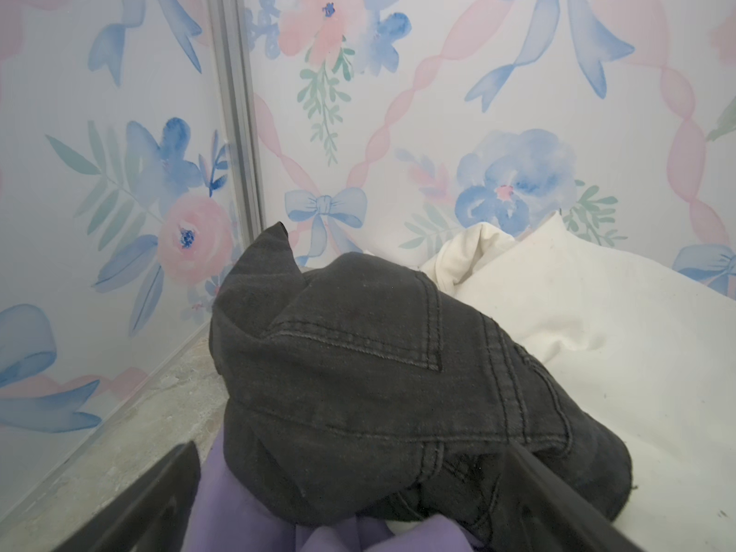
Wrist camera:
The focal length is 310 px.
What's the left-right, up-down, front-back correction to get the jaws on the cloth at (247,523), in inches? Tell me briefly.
The fingertips need to go 2.0 inches to the left, 3.6 inches down and 1.2 inches forward.
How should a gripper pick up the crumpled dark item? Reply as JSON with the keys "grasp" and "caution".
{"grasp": "pinch a raised fold near the top and lift slowly", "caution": "avoid catching the other fabric lying against it"}
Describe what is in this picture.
A crumpled dark grey garment lies with white and purple fabric in front of panels decorated with flowers and ribbons.
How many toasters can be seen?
There are no toasters in view.
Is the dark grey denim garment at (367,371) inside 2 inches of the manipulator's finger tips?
No.
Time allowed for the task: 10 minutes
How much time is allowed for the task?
10 minutes
